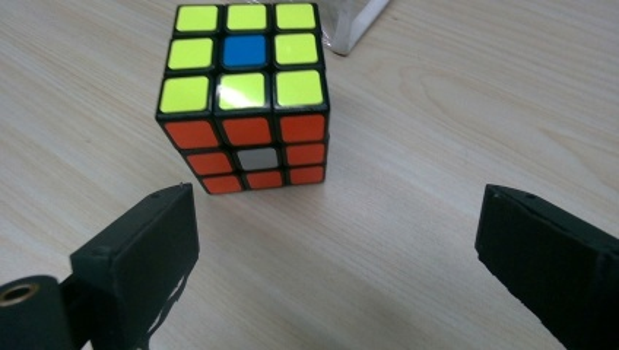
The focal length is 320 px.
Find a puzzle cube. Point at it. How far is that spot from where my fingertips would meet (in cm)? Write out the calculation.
Where the fingertips would meet: at (333, 199), depth ≈ 11.2 cm
Puzzle cube: at (244, 102), depth ≈ 10.2 cm
Forward = object depth − fingertip depth = 10.2 − 11.2 = -1.0 cm
Right of the fingertips ≈ -3.0 cm
Down from the fingertips ≈ -3.2 cm
Distance = √(forward² + right² + down²) = √((-1.0)² + (-3.0)² + (-3.2)²) = 4.5 cm
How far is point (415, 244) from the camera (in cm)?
14.0
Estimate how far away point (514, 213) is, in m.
0.08
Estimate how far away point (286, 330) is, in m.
0.12
